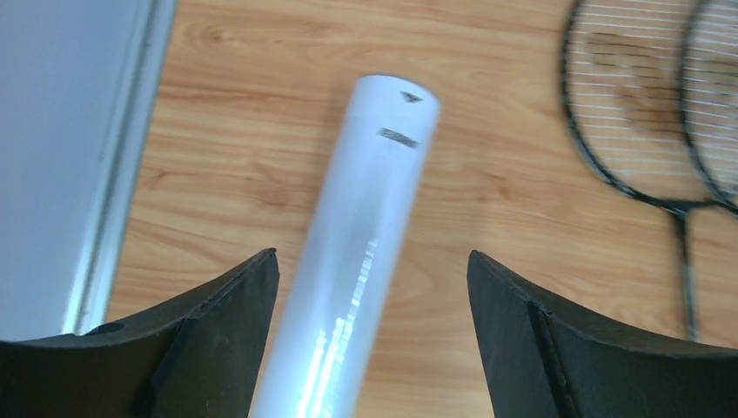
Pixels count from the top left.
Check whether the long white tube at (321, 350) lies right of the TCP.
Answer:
no
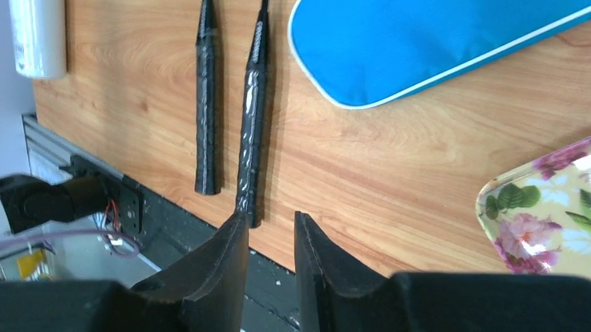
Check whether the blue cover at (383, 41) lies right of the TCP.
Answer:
yes
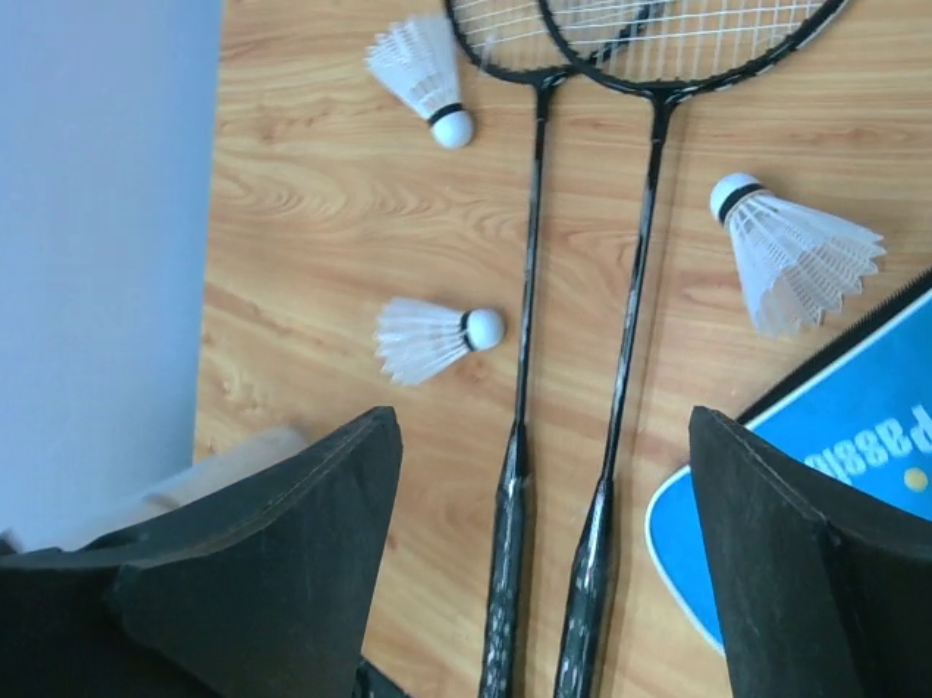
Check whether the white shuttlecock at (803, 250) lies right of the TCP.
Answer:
yes
